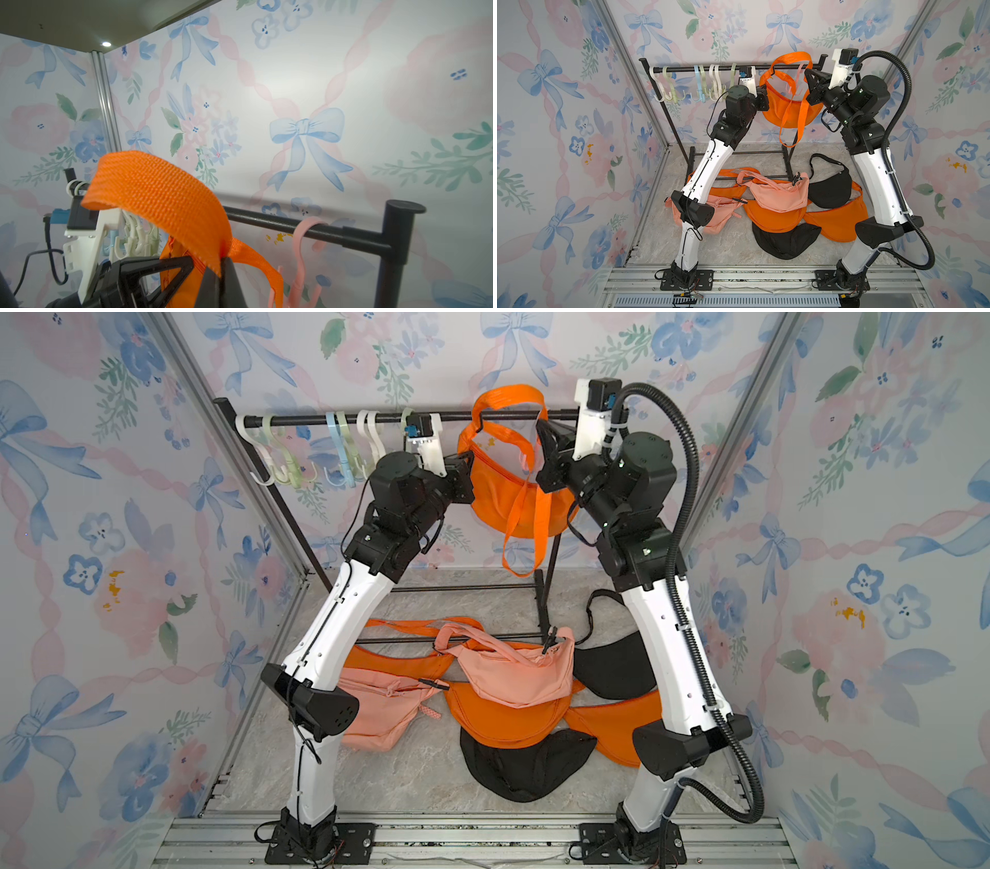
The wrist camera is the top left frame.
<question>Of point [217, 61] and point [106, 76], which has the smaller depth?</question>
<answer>Point [217, 61].</answer>
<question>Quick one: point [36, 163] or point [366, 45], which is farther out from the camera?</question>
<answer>Point [36, 163].</answer>
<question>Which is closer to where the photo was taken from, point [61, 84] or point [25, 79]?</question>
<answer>Point [25, 79].</answer>
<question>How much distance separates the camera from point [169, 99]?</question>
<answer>55.5 centimeters.</answer>
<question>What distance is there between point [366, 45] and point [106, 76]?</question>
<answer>77.6 centimeters.</answer>
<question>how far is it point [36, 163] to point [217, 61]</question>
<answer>59.6 centimeters.</answer>
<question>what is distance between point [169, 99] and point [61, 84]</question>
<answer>35.9 centimeters.</answer>
